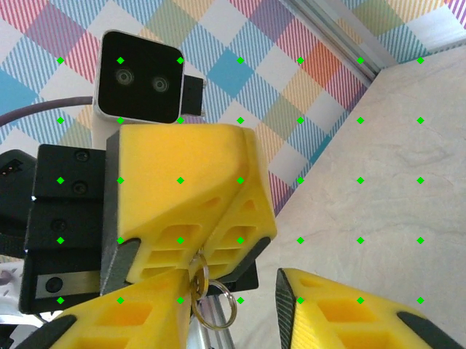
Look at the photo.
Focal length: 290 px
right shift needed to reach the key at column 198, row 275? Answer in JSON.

{"value": false}

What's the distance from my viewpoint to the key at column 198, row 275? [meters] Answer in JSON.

{"value_m": 0.096}

